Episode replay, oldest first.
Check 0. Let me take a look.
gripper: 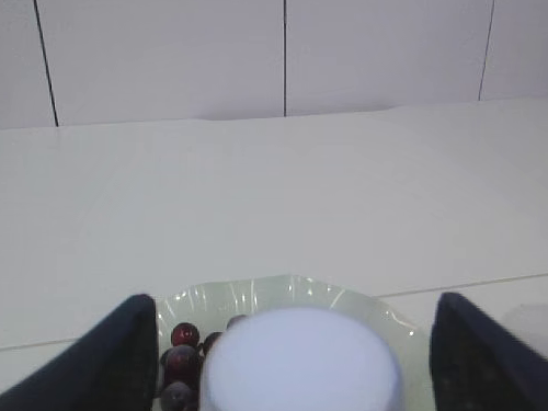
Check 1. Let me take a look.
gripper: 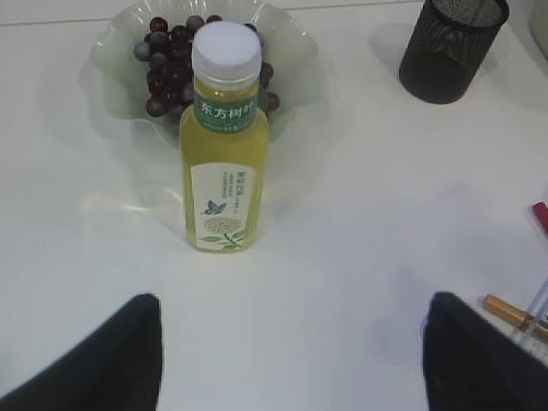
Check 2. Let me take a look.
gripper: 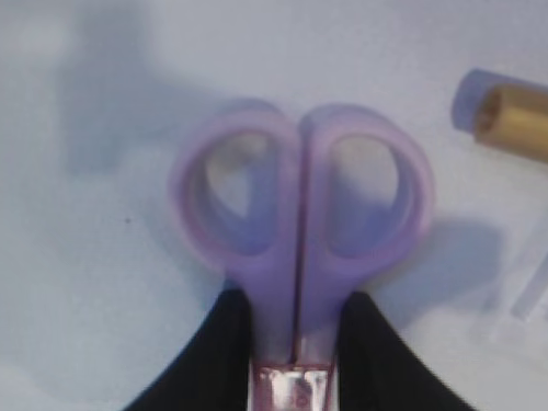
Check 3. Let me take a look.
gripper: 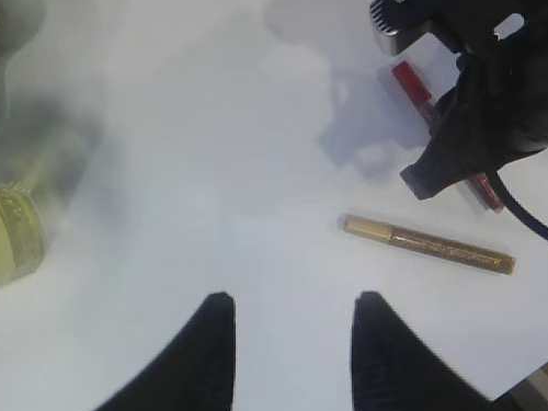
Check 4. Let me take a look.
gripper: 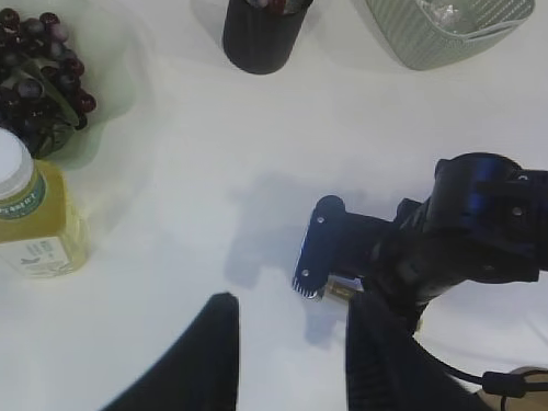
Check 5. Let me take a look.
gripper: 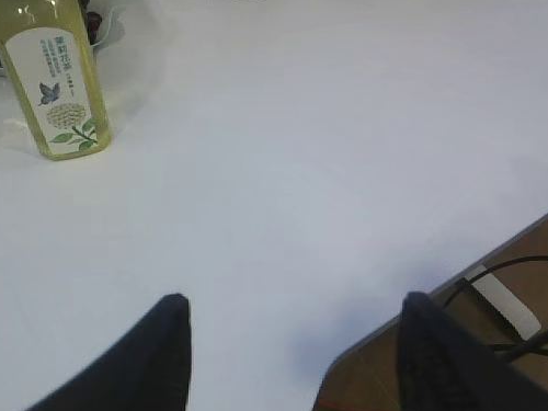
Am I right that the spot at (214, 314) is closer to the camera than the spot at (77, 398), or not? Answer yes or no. No
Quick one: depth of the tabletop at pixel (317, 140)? About 0.491 m
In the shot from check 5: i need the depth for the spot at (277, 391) About 0.354 m
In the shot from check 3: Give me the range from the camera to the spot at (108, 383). About 0.371 m
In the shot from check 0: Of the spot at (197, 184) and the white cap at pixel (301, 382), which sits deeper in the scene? The spot at (197, 184)
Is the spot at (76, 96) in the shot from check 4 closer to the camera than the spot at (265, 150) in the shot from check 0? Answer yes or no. Yes
